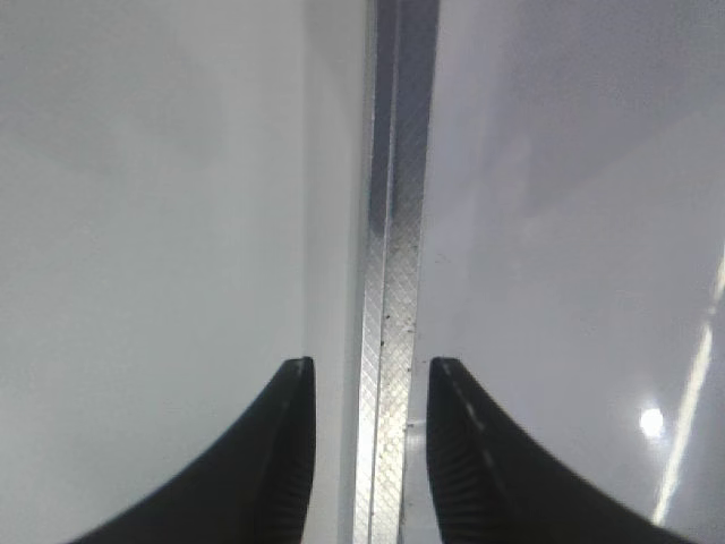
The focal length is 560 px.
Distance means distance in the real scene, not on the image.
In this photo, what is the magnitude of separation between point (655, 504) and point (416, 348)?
13.3 centimetres

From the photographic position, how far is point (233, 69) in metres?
0.163

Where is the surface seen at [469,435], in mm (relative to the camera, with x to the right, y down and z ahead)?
(16, 28, 86)

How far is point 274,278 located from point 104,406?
7.6 cm

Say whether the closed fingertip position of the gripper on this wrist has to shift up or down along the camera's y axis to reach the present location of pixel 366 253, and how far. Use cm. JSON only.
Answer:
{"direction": "up", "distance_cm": 3.6}

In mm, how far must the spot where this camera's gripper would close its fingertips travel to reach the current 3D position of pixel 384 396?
88

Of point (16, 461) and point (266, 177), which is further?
point (16, 461)

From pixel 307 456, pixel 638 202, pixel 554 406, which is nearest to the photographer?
pixel 307 456

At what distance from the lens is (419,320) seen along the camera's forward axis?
0.197 metres

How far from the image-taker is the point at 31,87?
0.523 ft

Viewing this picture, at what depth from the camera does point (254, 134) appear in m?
0.170

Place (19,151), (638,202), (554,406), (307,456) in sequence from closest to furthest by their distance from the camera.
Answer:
(307,456) < (19,151) < (638,202) < (554,406)

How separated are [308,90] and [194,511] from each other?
12.9 cm

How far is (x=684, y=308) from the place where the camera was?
20.6 cm

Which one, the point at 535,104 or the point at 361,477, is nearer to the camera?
the point at 535,104

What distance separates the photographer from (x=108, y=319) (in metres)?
0.185

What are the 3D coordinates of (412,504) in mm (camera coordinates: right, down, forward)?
(20, 100, 224)

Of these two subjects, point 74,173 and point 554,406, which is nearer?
point 74,173

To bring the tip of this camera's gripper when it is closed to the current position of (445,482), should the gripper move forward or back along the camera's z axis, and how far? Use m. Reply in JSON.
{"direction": "back", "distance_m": 0.018}

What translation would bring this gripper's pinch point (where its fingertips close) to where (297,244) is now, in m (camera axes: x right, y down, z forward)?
(-0.024, -0.039, 0.063)

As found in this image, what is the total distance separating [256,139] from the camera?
0.171 metres

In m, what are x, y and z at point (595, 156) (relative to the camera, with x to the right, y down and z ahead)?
(0.076, -0.032, 0.183)

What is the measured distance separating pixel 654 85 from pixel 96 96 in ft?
0.555

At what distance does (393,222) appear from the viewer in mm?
183

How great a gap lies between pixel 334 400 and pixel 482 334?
0.059 m

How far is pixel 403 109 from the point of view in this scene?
0.171 meters
